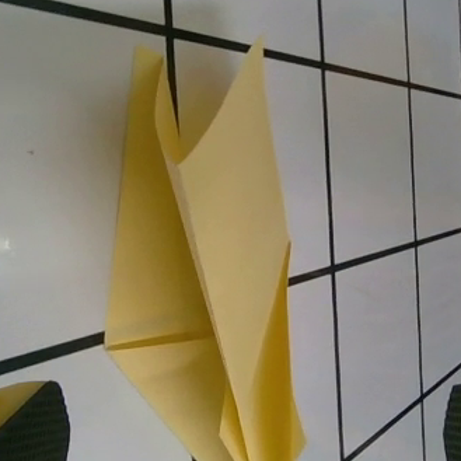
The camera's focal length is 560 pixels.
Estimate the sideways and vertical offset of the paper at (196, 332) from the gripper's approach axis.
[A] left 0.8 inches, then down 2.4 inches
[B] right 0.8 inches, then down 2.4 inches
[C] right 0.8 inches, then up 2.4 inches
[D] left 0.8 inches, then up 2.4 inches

[A] left 0.8 inches, then down 2.4 inches

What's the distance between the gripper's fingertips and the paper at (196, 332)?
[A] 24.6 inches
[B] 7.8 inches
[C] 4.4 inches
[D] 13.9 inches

[C] 4.4 inches

